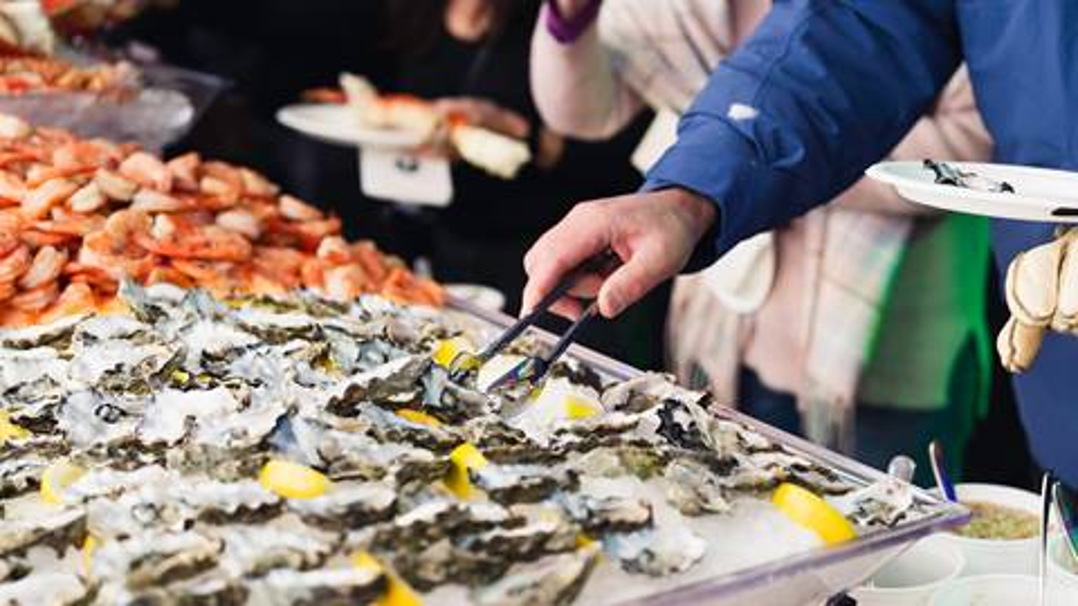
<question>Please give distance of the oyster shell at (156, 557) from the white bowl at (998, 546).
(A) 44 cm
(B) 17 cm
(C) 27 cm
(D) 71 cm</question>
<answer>D</answer>
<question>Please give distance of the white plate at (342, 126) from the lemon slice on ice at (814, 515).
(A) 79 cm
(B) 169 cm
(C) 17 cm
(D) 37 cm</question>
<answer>B</answer>
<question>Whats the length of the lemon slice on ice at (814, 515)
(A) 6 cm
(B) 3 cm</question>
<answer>A</answer>
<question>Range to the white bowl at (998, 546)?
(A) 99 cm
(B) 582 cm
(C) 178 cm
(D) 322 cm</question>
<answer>C</answer>
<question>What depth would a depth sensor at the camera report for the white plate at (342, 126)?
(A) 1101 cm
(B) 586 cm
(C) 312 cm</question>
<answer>C</answer>
